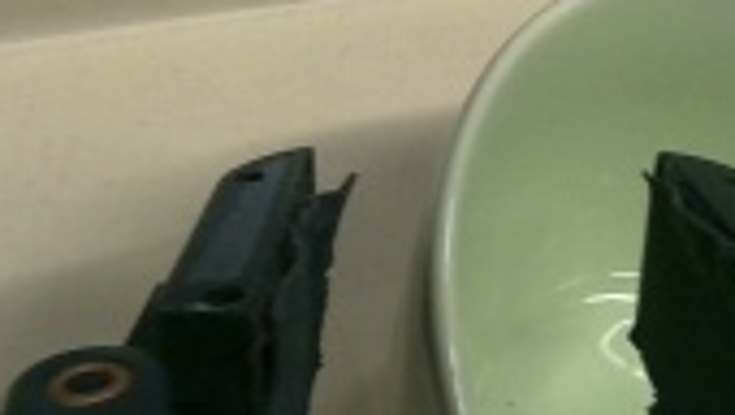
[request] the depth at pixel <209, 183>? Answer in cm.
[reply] 16.0 cm
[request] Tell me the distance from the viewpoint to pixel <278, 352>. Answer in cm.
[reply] 8.2 cm
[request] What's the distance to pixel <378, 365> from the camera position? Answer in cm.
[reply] 15.2 cm
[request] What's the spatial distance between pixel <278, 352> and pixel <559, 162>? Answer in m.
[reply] 0.082 m
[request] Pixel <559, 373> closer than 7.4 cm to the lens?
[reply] no
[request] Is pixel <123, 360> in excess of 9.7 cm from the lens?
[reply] no
